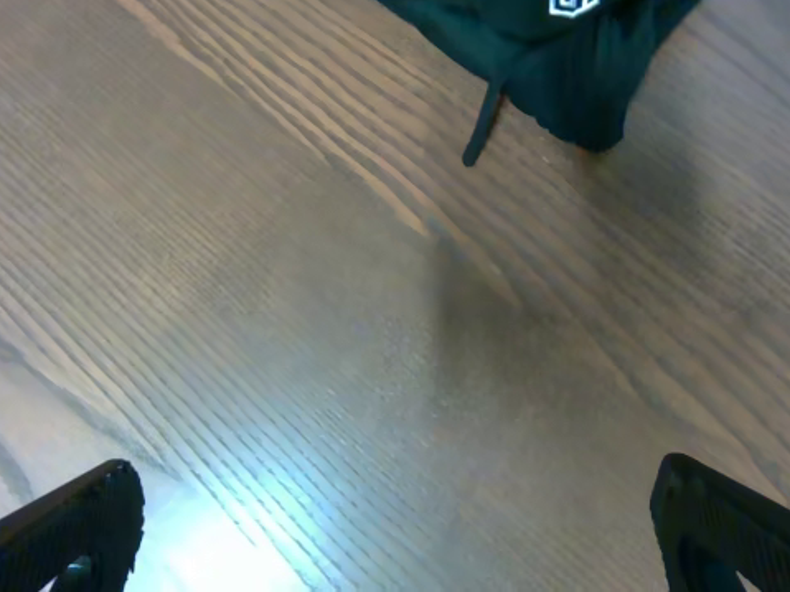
How does the arm need to move the fingertips, in the gripper frame, to reach the black garment near [558, 56] (centimeters)? Just the number. Count right and down and forward as positive. +8.3, -6.3, +21.1
